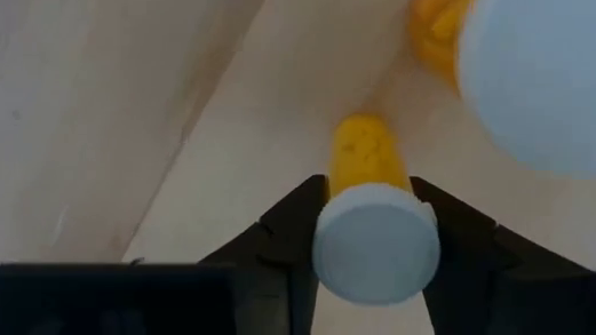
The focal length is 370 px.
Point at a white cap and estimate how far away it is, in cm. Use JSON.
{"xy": [375, 238], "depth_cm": 7.1}
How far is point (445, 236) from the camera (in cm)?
7.6
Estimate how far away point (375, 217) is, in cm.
7.0
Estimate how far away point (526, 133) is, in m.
0.06
